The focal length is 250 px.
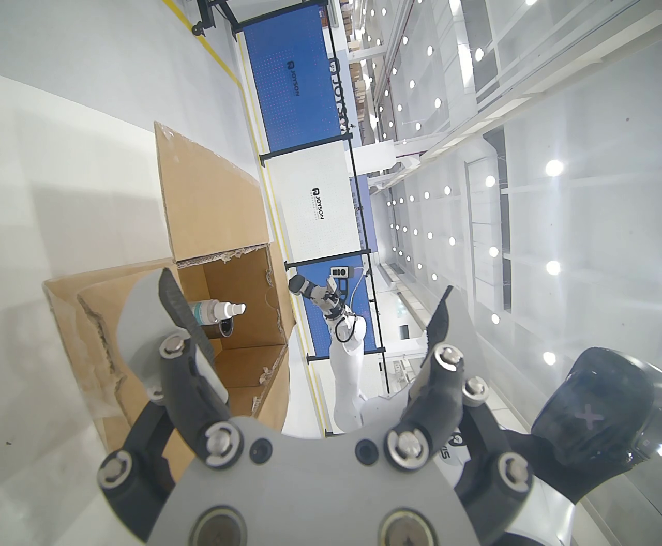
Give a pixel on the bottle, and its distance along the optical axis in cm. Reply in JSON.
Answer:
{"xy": [217, 309], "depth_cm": 37.2}

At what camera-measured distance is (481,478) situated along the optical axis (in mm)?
64

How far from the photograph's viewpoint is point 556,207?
11.594 ft

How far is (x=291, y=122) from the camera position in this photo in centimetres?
284.1

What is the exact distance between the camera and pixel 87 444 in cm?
24.2

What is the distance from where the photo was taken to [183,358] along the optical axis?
0.261ft

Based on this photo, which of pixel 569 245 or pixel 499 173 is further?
pixel 499 173

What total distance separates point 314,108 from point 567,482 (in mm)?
3343

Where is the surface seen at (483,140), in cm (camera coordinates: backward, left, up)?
(-458.1, -321.6, 263.9)

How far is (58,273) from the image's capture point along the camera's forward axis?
251mm

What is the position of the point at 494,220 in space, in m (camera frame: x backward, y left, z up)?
(-4.696, -3.476, 1.117)

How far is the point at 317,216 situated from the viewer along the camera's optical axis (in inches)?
119.66

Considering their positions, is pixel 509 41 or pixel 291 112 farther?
pixel 509 41

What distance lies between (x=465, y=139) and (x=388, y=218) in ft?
9.847

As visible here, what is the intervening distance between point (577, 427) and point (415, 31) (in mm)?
7832

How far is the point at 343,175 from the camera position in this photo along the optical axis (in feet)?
9.465

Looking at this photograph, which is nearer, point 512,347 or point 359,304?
point 359,304

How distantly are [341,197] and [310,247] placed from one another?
722mm
